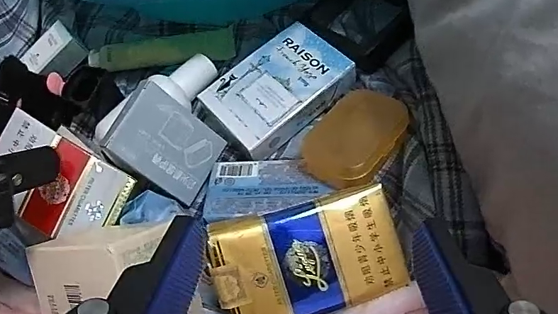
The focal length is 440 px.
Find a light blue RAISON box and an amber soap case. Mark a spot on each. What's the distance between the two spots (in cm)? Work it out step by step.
Light blue RAISON box: pixel (277, 86), depth ~ 26.6 cm
Amber soap case: pixel (355, 139), depth ~ 23.3 cm
Gap in the image plane ~ 5.3 cm
Depth gap = 26.6 - 23.3 = 3.3 cm
Distance = sqrt(gap in the image plane**2 + depth gap**2) = sqrt(5.3**2 + 3.3**2) = 6.2 cm
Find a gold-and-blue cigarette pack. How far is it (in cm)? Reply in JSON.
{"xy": [305, 264], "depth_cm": 18.7}
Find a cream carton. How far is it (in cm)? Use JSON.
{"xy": [93, 271], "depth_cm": 15.1}
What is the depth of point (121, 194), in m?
0.23
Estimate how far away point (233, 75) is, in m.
0.27
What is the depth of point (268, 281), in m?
0.18
